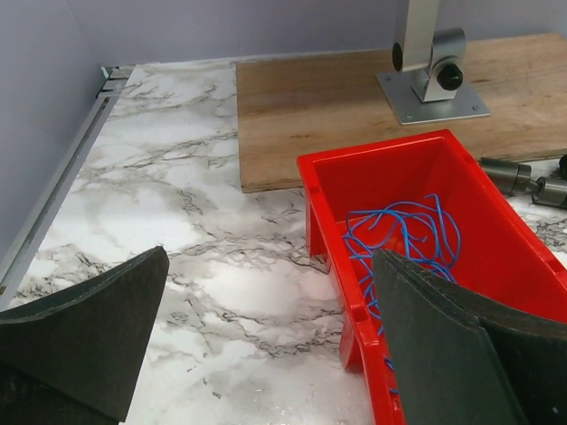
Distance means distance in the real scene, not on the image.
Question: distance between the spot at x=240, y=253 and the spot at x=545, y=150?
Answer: Roughly 12.1 inches

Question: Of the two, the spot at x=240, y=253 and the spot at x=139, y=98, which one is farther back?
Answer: The spot at x=139, y=98

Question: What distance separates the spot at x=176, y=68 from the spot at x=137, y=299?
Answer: Roughly 17.9 inches

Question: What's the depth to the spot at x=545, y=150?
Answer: Roughly 13.3 inches

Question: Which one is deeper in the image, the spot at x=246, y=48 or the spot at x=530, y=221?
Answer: The spot at x=246, y=48

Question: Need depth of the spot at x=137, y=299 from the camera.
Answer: Roughly 4.6 inches

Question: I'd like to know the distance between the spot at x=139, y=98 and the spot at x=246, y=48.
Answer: Roughly 6.6 inches

